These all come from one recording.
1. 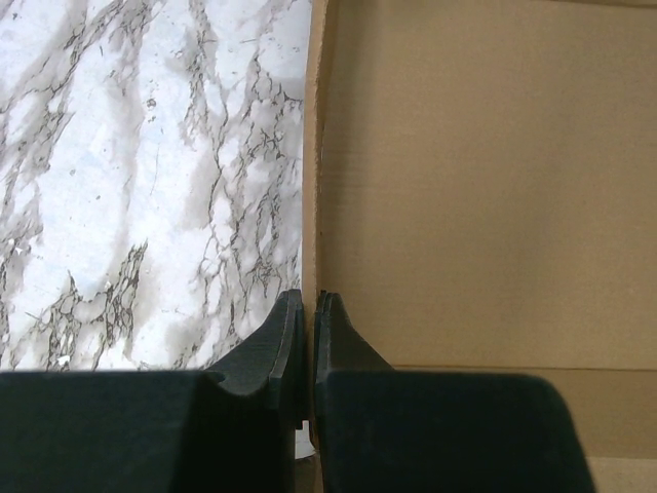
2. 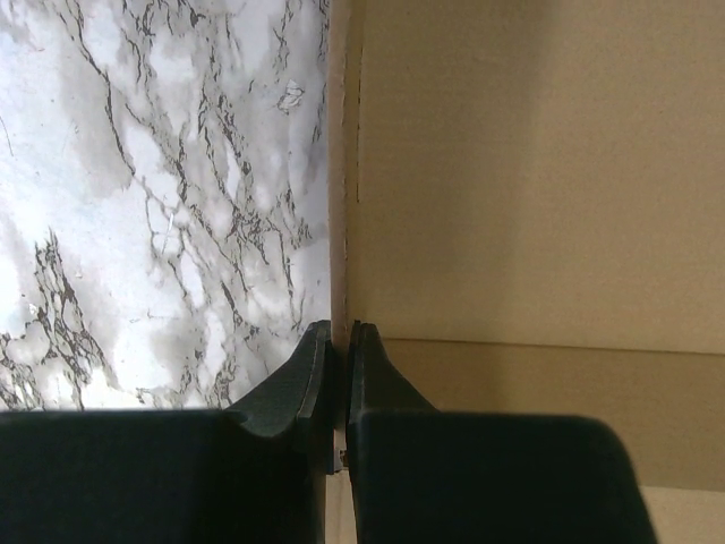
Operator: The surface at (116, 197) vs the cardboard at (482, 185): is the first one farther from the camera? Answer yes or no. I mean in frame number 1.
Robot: Yes.
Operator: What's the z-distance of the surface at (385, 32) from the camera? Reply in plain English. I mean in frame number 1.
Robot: About 19.2 cm.
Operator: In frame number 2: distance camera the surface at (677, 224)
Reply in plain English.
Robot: 16.5 cm.
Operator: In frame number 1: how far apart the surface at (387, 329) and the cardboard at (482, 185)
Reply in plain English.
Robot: 8.3 cm
